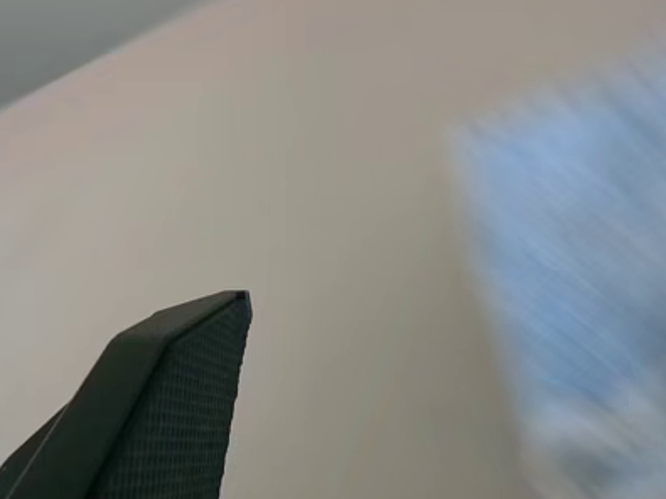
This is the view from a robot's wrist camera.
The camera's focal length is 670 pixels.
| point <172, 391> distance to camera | 76 millimetres |
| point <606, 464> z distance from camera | 191 millimetres |
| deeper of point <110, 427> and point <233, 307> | point <233, 307> |
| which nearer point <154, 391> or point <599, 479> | point <154, 391> |
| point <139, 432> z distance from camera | 68 millimetres |
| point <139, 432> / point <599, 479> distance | 162 millimetres |
